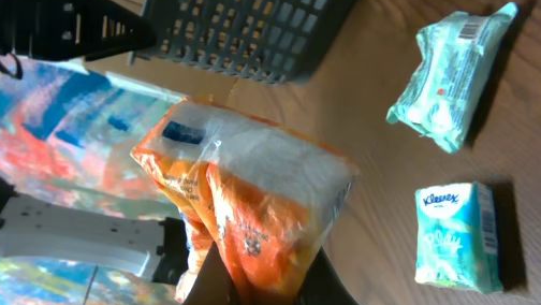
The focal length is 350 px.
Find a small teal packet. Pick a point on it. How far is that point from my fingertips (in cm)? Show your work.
Where the fingertips would meet: pixel (253, 253), depth: about 9.5 cm
Small teal packet: pixel (456, 219), depth: about 24.6 cm
Ahead = object depth - fingertip depth = 24.6 - 9.5 = 15.1 cm
Right of the fingertips: about 14.4 cm
Down from the fingertips: about 3.2 cm
Distance = sqrt(ahead^2 + right^2 + down^2) = sqrt(15.1^2 + 14.4^2 + 3.2^2) = 21.1 cm
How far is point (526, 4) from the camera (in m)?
0.275
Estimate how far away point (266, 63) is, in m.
0.534
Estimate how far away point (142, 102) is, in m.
1.009
